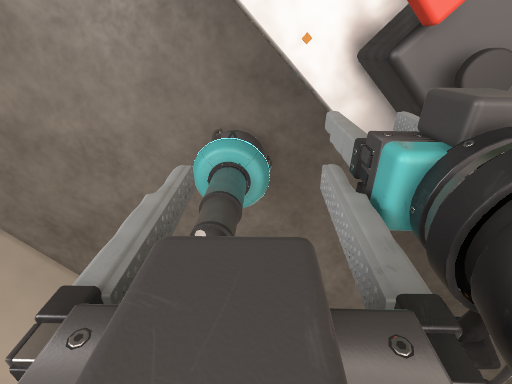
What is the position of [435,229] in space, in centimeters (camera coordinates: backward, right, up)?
(-9.3, 6.4, -1.3)

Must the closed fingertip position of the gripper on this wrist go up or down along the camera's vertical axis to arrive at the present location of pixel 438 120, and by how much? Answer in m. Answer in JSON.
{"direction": "up", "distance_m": 0.023}

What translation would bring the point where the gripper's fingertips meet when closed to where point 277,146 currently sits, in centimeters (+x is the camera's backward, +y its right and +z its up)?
(-134.9, 12.4, 25.3)

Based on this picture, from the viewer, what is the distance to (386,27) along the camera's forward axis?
19.14 inches

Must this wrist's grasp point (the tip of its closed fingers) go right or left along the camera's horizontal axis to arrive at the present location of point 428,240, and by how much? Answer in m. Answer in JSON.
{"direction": "right", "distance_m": 0.064}

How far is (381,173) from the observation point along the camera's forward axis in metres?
0.12

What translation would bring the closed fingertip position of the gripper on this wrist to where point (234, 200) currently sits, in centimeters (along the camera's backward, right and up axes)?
(-76.8, -7.7, -4.0)

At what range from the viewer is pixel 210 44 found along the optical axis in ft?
4.23

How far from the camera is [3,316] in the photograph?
160.6cm

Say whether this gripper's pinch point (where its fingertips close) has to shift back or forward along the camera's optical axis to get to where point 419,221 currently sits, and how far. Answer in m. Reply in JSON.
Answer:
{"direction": "back", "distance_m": 0.060}

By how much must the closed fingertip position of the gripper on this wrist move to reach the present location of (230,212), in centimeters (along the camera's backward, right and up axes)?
(-70.5, -8.6, -7.8)

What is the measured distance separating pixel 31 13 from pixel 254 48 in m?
1.08

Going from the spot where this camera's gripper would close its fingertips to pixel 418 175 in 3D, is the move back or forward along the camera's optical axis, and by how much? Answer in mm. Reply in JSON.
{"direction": "back", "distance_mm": 59}

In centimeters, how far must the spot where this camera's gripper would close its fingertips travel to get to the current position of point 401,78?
36.3

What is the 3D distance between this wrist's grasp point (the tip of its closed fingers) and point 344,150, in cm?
6.2

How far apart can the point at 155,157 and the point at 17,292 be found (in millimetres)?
1308

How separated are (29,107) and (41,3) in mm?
541

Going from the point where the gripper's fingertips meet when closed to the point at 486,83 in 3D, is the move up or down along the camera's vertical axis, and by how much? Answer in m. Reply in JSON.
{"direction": "up", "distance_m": 0.136}

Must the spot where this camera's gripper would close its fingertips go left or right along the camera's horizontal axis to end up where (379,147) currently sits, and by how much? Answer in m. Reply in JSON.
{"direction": "right", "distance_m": 0.059}

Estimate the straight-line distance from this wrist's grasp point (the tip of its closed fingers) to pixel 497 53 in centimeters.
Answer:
39.0
